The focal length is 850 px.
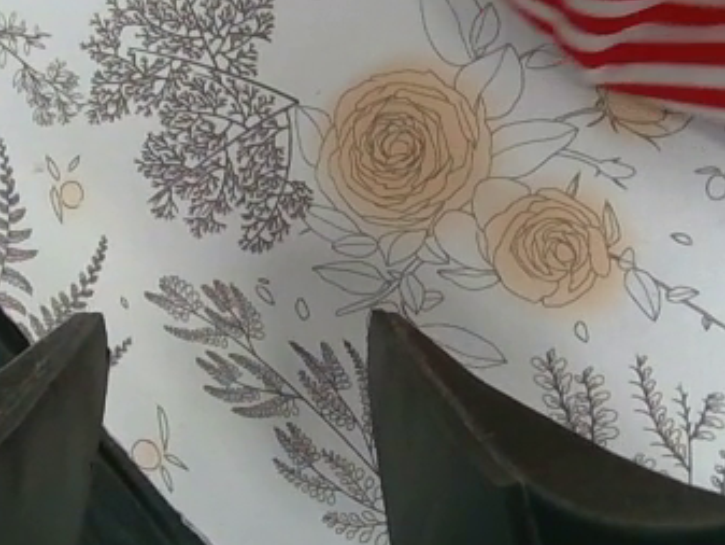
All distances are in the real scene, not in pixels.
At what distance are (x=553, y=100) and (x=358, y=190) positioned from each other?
0.05 meters

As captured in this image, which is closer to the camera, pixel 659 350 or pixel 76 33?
pixel 659 350

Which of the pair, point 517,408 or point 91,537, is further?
point 91,537

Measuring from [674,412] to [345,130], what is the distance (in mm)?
99

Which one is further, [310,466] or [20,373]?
[310,466]

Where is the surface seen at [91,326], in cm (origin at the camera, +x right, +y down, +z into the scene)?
(-4.3, 0.9, 13.0)

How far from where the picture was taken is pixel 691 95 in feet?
0.61

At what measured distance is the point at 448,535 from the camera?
9.4 cm

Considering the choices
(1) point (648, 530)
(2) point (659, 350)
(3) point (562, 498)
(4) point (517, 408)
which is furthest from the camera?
(2) point (659, 350)

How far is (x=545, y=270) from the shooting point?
0.20 meters

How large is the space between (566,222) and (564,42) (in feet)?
0.14

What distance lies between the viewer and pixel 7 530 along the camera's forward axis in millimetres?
85

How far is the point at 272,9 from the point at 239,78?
1.9cm

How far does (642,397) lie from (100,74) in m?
0.16

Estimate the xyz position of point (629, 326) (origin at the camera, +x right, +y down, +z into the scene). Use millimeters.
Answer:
(59, 12, 201)

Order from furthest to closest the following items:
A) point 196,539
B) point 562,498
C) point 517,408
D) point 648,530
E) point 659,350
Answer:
point 196,539, point 659,350, point 517,408, point 562,498, point 648,530

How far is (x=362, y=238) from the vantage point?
21.0 cm

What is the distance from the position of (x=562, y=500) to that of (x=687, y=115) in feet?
0.48

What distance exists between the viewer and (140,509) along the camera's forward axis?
0.22 m

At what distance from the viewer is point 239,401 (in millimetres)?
217

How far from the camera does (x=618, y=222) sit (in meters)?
0.20

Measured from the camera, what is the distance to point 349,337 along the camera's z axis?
0.694 feet

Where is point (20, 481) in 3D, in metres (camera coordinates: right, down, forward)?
(-0.037, 0.023, 0.089)
